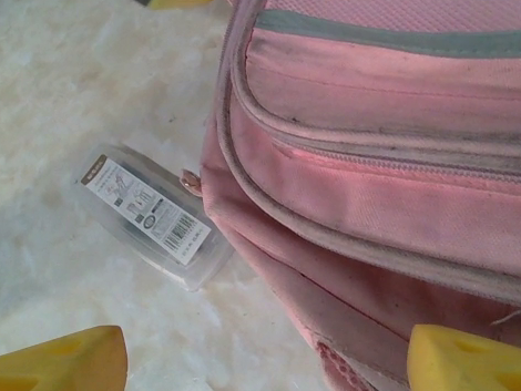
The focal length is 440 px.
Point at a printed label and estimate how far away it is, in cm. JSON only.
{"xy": [160, 219], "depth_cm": 25.5}
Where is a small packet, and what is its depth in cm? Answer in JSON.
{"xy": [143, 205], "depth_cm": 26.4}
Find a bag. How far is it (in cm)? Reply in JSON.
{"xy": [411, 166], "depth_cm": 13.4}
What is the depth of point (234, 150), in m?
0.185
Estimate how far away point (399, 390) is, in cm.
13.6
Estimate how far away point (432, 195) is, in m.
0.134
